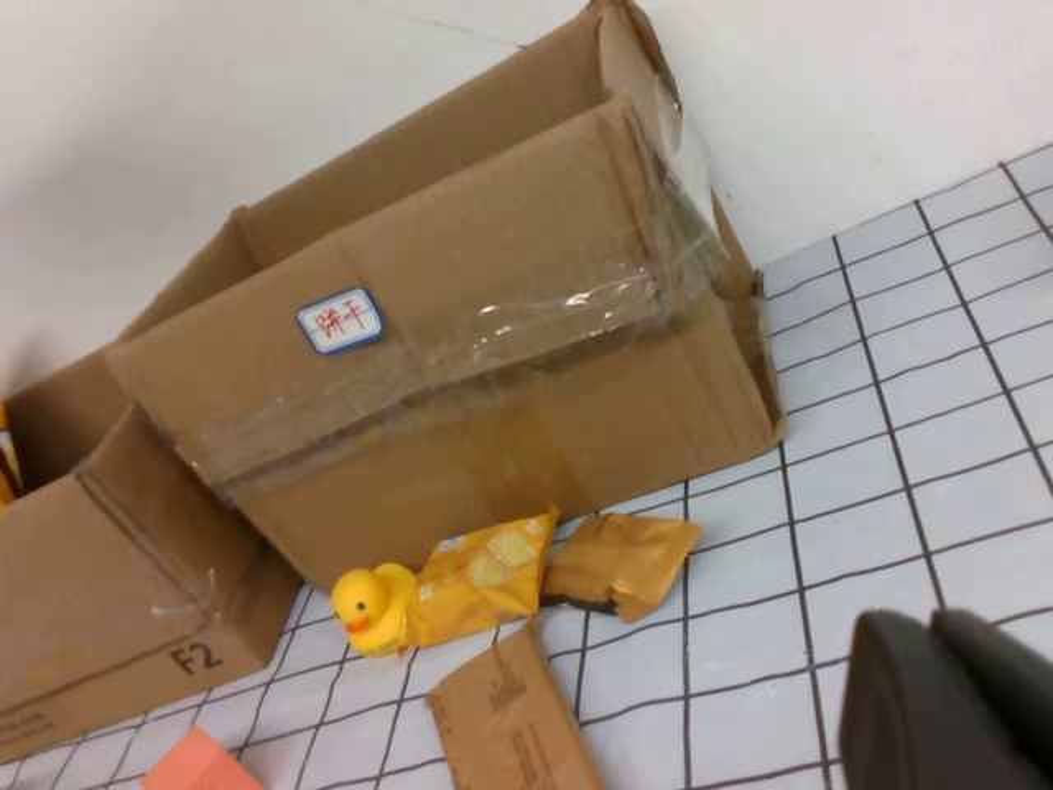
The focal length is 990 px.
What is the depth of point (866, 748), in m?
0.109
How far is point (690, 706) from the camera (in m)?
0.367
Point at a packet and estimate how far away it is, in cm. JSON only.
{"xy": [619, 563], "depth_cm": 41.5}
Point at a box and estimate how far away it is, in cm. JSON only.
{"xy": [491, 320], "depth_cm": 41.4}
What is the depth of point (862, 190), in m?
0.573
